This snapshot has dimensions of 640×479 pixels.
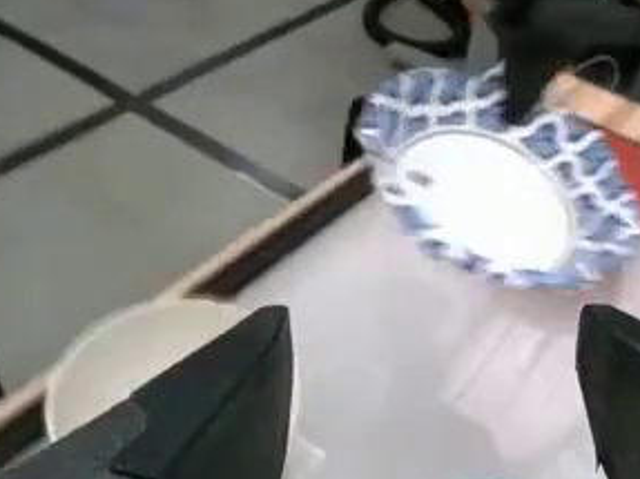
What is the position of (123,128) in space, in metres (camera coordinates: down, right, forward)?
(-0.348, -0.603, 2.276)

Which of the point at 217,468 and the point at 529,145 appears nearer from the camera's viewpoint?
the point at 217,468

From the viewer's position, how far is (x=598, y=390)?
96mm

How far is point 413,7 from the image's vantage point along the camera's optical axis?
3194mm

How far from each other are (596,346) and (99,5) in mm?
3092

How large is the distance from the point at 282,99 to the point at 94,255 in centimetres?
94.4

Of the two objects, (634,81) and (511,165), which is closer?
(511,165)

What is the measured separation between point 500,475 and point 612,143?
0.385 metres

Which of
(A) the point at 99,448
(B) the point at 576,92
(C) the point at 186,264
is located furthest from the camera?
(C) the point at 186,264

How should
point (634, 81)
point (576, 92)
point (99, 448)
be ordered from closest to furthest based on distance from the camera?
point (99, 448), point (576, 92), point (634, 81)

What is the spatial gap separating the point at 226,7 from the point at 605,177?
2.780 meters

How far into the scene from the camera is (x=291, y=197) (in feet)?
6.814

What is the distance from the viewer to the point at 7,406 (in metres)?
0.505

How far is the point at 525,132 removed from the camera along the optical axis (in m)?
0.460

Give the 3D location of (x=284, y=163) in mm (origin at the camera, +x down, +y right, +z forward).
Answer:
(-232, -103, 2211)

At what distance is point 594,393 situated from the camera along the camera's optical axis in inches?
3.86

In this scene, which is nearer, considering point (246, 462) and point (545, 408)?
point (246, 462)

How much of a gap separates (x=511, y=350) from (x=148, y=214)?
152.1cm

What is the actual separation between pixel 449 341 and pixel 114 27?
250.8 centimetres

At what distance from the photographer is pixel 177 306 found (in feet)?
1.647

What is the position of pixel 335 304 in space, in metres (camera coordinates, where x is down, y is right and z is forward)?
(0.055, 0.015, 0.620)

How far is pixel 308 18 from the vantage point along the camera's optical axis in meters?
2.995

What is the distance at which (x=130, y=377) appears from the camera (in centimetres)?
49.6
